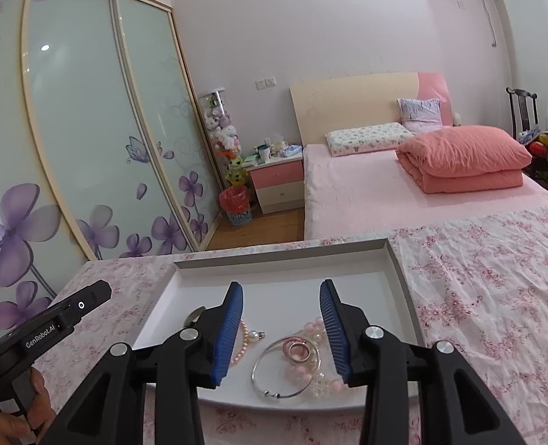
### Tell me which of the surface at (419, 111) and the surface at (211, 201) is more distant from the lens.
the surface at (211, 201)

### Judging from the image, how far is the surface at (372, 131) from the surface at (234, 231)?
4.5 ft

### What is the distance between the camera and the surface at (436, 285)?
0.8 ft

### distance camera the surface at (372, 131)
5.4 ft

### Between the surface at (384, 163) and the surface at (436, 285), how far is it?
4.3 ft

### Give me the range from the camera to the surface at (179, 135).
5.7 ft

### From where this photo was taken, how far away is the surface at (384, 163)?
4.4 ft

